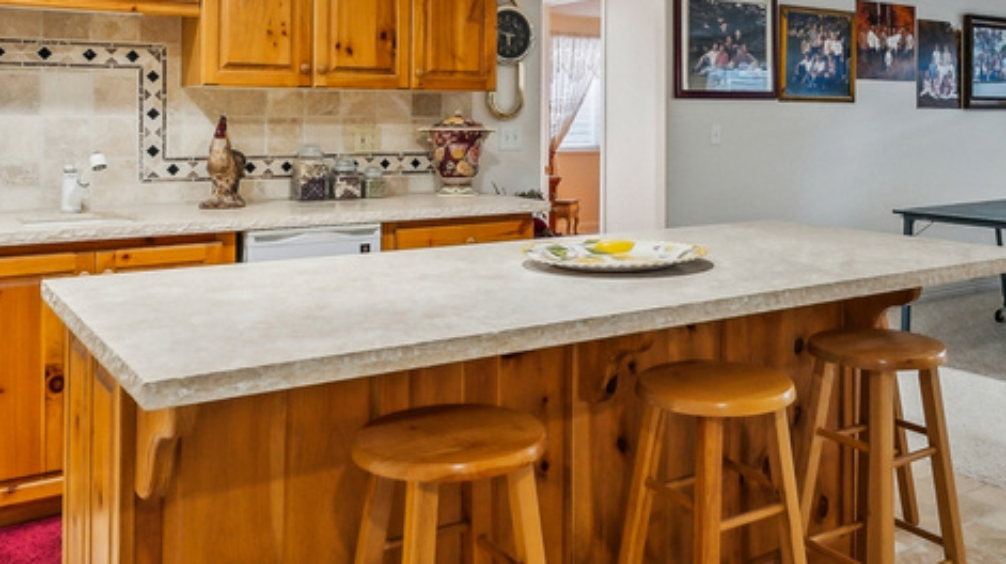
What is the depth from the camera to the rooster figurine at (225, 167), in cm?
367.2
